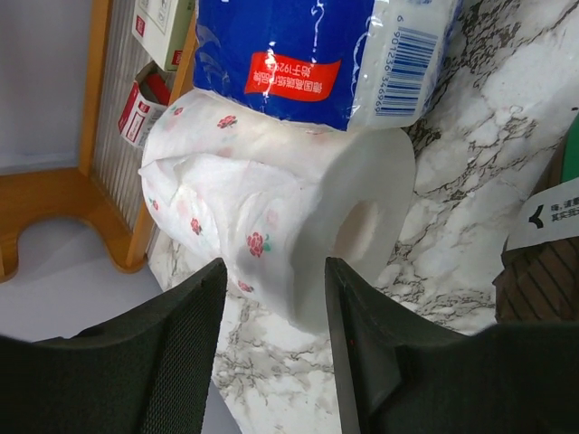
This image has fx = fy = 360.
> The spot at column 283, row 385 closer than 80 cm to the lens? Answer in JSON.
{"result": true}
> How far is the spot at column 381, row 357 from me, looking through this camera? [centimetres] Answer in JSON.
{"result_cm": 6.2}
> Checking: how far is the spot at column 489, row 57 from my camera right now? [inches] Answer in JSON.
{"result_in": 6.3}
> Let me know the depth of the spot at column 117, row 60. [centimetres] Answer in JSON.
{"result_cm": 40.0}
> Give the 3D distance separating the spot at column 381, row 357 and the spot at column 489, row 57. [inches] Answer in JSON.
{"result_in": 6.2}
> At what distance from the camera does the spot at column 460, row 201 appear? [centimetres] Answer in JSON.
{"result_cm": 18.4}
